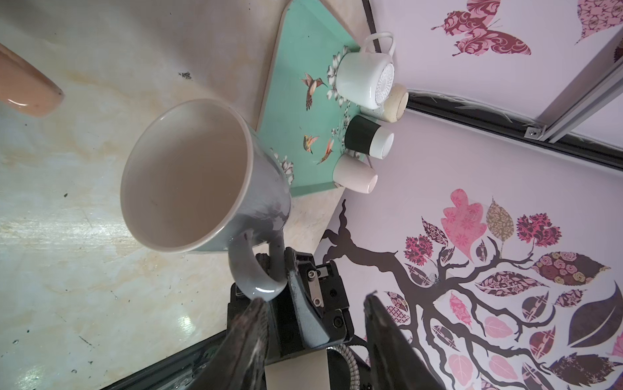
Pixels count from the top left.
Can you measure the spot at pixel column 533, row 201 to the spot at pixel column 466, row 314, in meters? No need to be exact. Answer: 0.33 m
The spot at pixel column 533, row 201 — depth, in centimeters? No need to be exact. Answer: 57 cm
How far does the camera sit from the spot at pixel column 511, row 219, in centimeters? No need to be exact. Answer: 59 cm
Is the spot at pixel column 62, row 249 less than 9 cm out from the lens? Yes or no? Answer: no
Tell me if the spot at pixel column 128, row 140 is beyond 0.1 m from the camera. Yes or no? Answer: yes
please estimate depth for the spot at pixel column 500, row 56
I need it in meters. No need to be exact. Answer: 0.46 m
